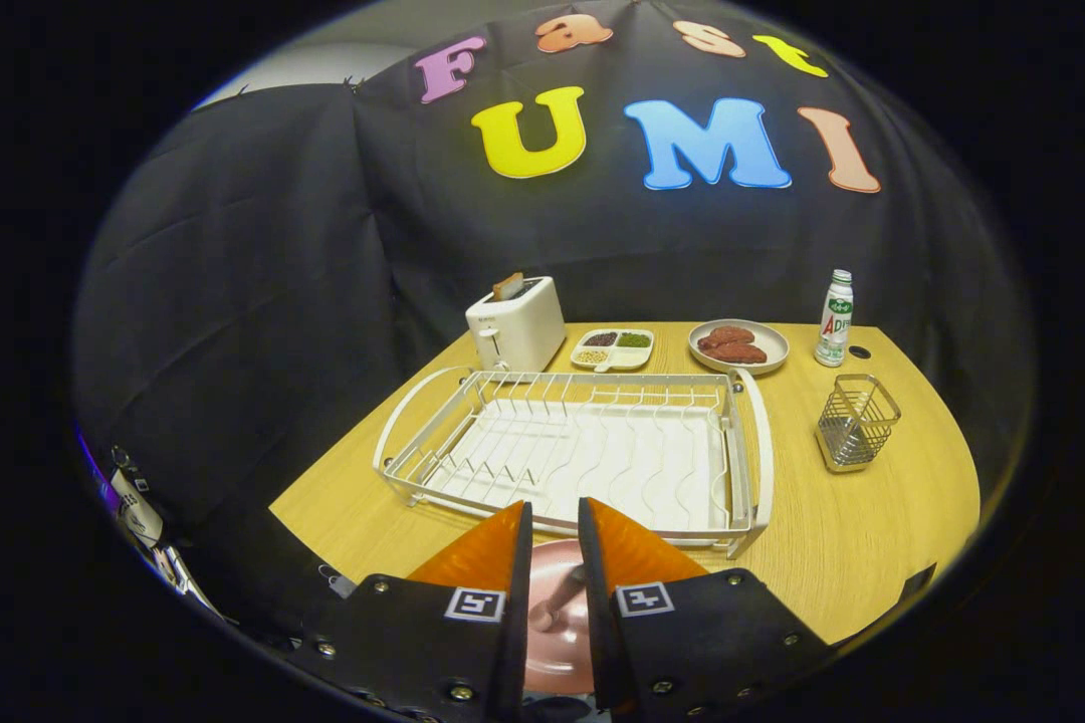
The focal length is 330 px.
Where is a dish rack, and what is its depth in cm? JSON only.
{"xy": [541, 438], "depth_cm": 44.2}
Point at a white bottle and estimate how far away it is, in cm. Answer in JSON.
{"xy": [828, 357], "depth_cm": 44.2}
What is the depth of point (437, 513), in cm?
34.2
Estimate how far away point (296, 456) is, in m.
0.72
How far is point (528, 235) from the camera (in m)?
0.77
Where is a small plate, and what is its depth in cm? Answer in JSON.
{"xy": [596, 357], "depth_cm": 62.1}
